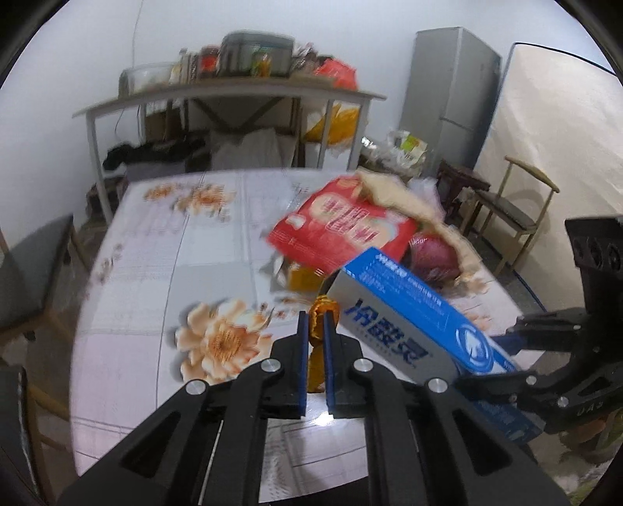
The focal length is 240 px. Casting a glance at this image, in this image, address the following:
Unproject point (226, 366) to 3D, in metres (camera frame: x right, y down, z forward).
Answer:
(-0.074, 0.090, 0.184)

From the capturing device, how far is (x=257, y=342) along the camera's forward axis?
209mm

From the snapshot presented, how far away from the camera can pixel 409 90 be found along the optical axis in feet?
5.541

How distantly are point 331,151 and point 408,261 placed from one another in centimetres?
156.3

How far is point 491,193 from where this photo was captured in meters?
1.144

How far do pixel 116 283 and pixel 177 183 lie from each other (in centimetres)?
33.7

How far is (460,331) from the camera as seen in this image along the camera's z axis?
0.129 meters

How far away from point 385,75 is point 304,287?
230.7cm

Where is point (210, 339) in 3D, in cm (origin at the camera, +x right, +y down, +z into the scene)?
(-9.5, 7.2, 20.1)

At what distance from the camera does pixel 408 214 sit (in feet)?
0.933

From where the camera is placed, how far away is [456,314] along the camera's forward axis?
5.47 inches

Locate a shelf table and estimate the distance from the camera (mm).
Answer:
[233,93], 621 mm

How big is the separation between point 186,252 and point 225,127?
61.71 inches

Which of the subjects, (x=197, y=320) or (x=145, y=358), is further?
(x=197, y=320)

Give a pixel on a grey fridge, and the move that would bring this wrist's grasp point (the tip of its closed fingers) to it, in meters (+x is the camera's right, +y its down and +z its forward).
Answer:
[452,93], offset (1.076, -1.324, 1.116)

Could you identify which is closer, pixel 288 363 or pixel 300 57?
pixel 288 363

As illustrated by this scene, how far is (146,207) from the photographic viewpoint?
0.378 metres

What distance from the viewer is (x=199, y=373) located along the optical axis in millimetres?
173

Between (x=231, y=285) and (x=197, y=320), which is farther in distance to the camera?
(x=231, y=285)
